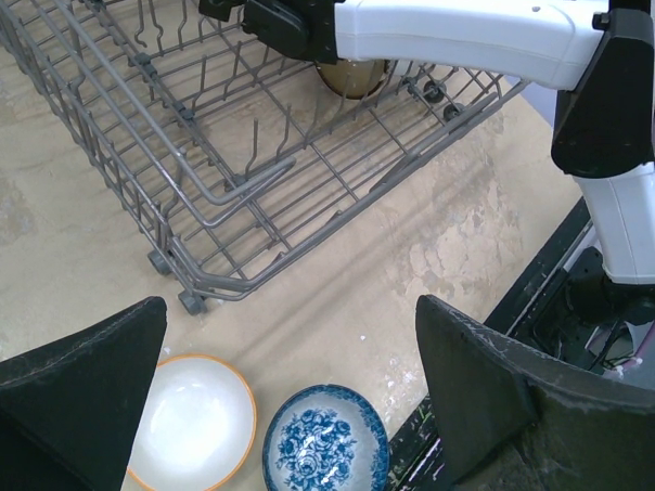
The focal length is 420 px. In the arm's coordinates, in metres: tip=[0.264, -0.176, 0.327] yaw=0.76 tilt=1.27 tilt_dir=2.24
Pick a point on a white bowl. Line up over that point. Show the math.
White bowl: at (195, 434)
Where the gripper would land: (221, 381)
Offset right in the image: about -0.018 m
Offset up in the image: about -0.045 m
Image right, in the arm's axes = (cos(yaw), sin(yaw)) = (cos(0.76), sin(0.76)) = (0.725, 0.689)
Image up, in the arm's axes = (-sin(yaw), cos(yaw)) = (-0.689, 0.725)
Move = offset right * image right + offset up * image up = -0.018 * (0.725, 0.689) + (-0.045) * (-0.689, 0.725) = (0.018, -0.045) m
New position = tip + move = (0.264, -0.176) + (0.018, -0.045) = (0.282, -0.221) m
Length of the move = sqrt(0.018^2 + (-0.045)^2) = 0.048 m
Already lined up (within 0.02 m)? 0.048 >= 0.02, so no
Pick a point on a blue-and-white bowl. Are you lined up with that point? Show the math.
Blue-and-white bowl: at (325, 441)
Where the gripper would land: (221, 381)
Offset right in the image: about 0.109 m
Offset up in the image: about -0.052 m
Image right, in the arm's axes = (cos(yaw), sin(yaw)) = (cos(0.76), sin(0.76)) = (0.725, 0.689)
Image up, in the arm's axes = (-sin(yaw), cos(yaw)) = (-0.689, 0.725)
Move = offset right * image right + offset up * image up = 0.109 * (0.725, 0.689) + (-0.052) * (-0.689, 0.725) = (0.115, 0.037) m
New position = tip + move = (0.264, -0.176) + (0.115, 0.037) = (0.379, -0.139) m
Length of the move = sqrt(0.115^2 + 0.037^2) = 0.121 m
Lined up (within 0.02 m)? 0.121 >= 0.02, so no
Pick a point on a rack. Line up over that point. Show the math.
Rack: at (145, 78)
Where the gripper would land: (221, 381)
Offset right in the image: about -0.117 m
Offset up in the image: about 0.330 m
Image right, in the arm's axes = (cos(yaw), sin(yaw)) = (cos(0.76), sin(0.76)) = (0.725, 0.689)
Image up, in the arm's axes = (-sin(yaw), cos(yaw)) = (-0.689, 0.725)
Move = offset right * image right + offset up * image up = -0.117 * (0.725, 0.689) + 0.330 * (-0.689, 0.725) = (-0.312, 0.159) m
New position = tip + move = (0.264, -0.176) + (-0.312, 0.159) = (-0.048, -0.017) m
Length of the move = sqrt((-0.312)^2 + 0.159^2) = 0.350 m
Already lined up (within 0.02 m)? 0.350 >= 0.02, so no
